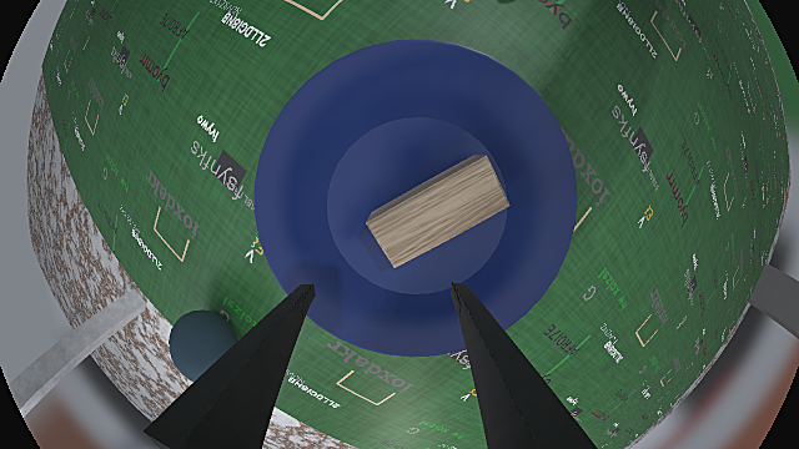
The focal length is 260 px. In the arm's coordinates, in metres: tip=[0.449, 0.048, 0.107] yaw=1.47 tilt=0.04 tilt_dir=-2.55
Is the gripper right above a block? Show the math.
Block: pixel (437, 210)
Spot straight below the gripper: (387, 256)
Error right in the image ≈ 0.029 m
Error up in the image ≈ 0.036 m
Image right, in the arm's axes = (cos(yaw), sin(yaw)) = (cos(1.47), sin(1.47)) = (0.101, 0.995)
Image up, in the arm's axes = (-sin(yaw), cos(yaw)) = (-0.995, 0.101)
Move = error right × image right + error up × image up = 0.029 × (0.101, 0.995) + 0.036 × (-0.995, 0.101) = (-0.033, 0.032) m
Goal = tip + move = (0.449, 0.048) + (-0.033, 0.032) = (0.416, 0.080) m
Length of the move = √((-0.033)² + 0.032²) = 0.046 m
Lined up (within 0.02 m)? 0.046 ≥ 0.02, so no
